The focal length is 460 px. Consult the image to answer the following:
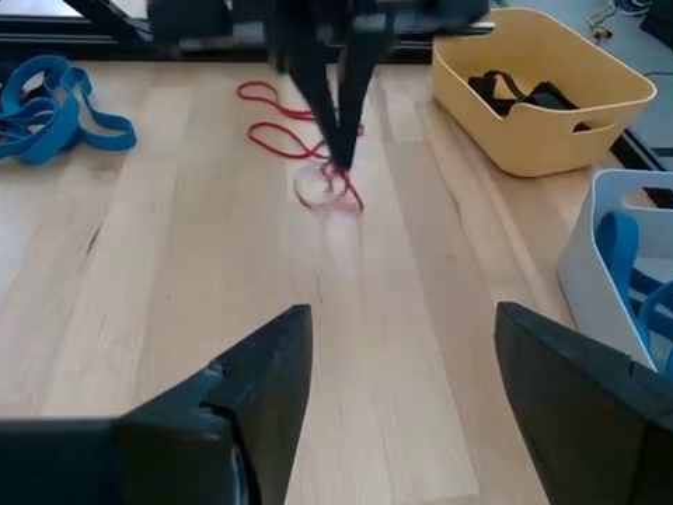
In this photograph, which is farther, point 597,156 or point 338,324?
point 597,156

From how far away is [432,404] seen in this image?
27.0 cm

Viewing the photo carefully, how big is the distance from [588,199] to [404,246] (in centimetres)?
13.3

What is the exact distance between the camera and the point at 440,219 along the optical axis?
378 mm

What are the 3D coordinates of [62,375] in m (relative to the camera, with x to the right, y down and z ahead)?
(-0.161, 0.072, 0.273)

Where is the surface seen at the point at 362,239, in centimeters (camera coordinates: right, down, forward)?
(2.1, -1.1, 35.9)

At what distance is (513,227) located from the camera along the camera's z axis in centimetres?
37.6

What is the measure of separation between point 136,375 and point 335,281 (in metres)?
0.140

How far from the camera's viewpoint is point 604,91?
1.403 feet

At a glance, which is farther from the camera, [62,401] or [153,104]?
[153,104]

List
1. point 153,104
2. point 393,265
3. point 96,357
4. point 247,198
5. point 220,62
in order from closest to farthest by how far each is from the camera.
point 96,357, point 393,265, point 247,198, point 153,104, point 220,62

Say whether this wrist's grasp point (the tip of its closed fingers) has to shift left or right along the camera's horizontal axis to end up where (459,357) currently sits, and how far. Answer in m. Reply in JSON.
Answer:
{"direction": "right", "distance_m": 0.064}

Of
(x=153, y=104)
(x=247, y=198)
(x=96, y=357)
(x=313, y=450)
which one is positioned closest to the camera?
(x=313, y=450)

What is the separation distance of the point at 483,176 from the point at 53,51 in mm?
492

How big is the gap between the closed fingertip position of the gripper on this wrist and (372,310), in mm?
206

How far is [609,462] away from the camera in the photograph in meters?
0.064

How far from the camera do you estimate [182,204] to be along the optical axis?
0.377 m

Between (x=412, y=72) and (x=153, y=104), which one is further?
(x=412, y=72)

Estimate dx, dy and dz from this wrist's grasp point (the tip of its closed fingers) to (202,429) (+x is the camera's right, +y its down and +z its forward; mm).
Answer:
(-31, 3, -53)

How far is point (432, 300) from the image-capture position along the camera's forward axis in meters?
0.321

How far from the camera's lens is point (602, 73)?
1.403ft

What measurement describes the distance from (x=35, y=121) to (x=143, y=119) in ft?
0.295

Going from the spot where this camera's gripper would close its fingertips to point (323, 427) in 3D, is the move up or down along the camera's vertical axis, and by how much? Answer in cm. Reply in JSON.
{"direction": "down", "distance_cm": 8.0}

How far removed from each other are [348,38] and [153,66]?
367 mm

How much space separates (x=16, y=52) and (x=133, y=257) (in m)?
0.357

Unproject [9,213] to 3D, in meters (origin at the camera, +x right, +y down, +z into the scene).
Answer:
(-0.253, -0.030, 0.361)

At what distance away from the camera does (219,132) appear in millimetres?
448
